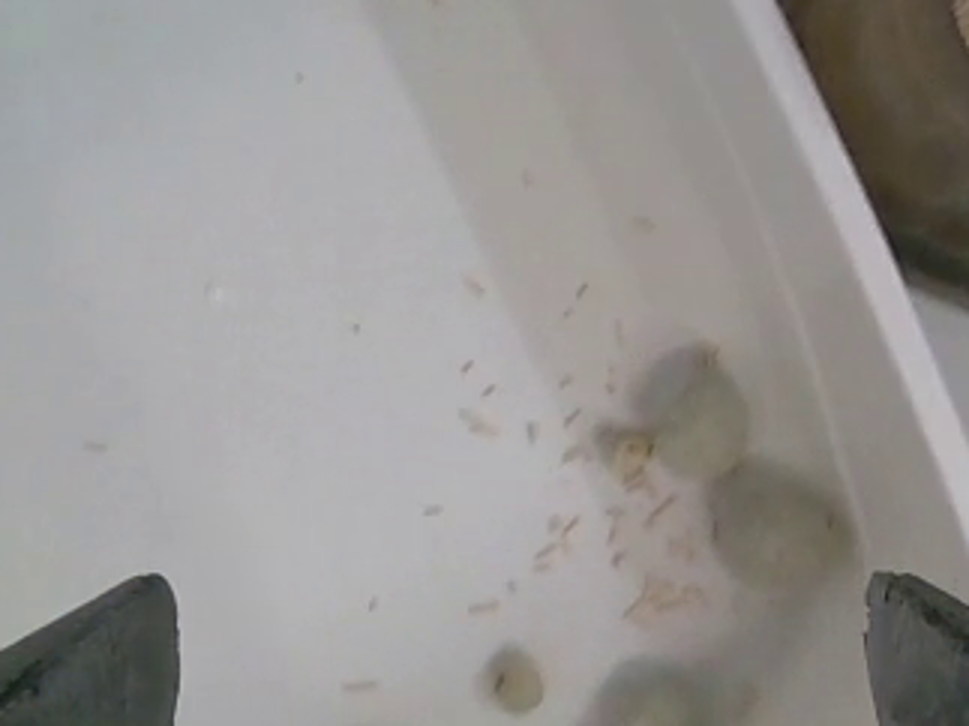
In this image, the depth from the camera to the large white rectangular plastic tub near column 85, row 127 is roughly 36.2cm.
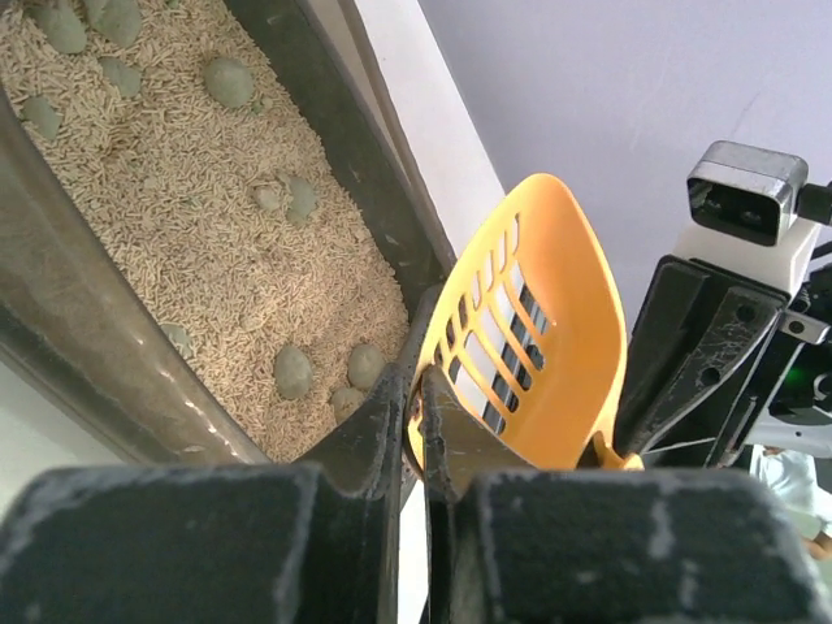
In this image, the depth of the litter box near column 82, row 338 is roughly 18.1cm.
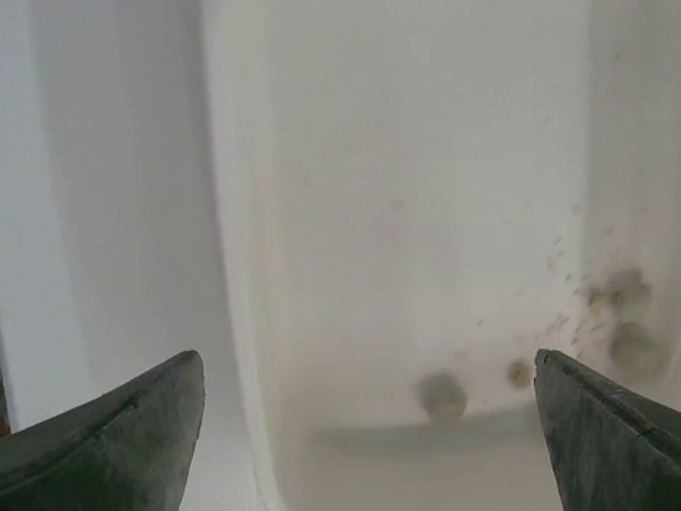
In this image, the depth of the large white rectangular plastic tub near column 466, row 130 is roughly 37.2cm.
